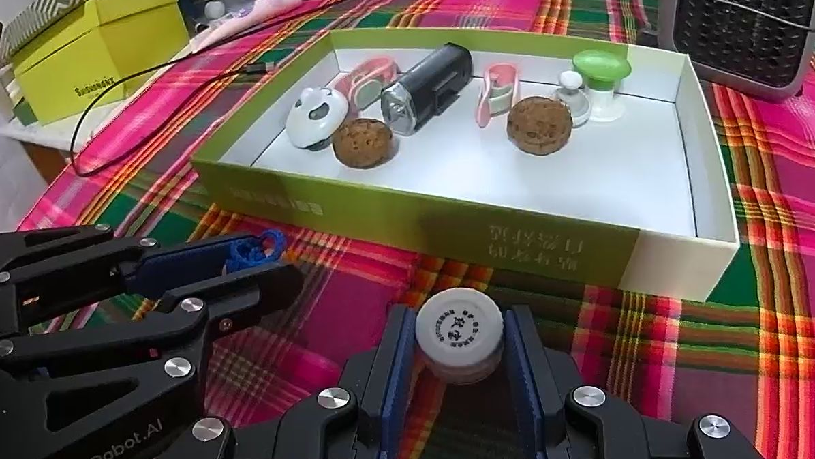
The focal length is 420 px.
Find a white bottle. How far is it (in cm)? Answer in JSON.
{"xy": [569, 91], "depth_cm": 20.8}
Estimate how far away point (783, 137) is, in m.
0.200
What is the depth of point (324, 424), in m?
0.070
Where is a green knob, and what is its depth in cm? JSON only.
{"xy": [603, 69], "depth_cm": 20.4}
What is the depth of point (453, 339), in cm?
11.8
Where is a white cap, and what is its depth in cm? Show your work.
Location: (459, 325)
Edge pixels: (459, 288), (459, 383)
Apparent size = 383 - 288 = 95 px
Physical size ≈ 2.9 cm
Depth = focal length * physical size / apparent size = 420 * 2.9 / 95 = 12.8 cm
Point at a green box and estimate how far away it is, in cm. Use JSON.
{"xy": [524, 230], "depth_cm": 13.9}
